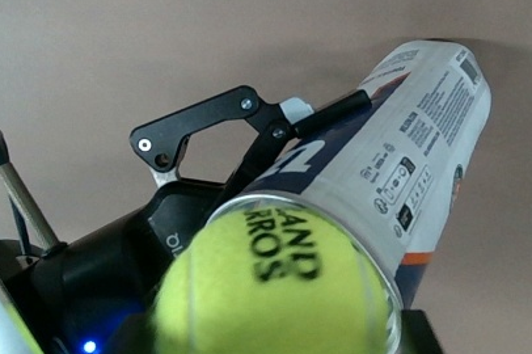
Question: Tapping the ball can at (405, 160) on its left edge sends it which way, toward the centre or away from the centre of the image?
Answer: away from the centre

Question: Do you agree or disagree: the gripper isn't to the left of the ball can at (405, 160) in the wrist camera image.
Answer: disagree

